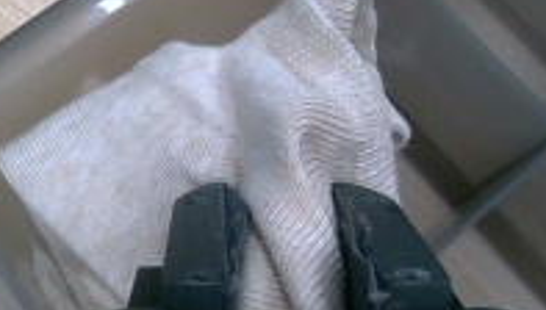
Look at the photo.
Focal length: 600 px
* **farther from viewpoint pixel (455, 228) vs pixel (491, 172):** pixel (491, 172)
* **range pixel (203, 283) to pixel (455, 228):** 3.8 inches
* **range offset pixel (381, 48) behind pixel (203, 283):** 4.5 inches
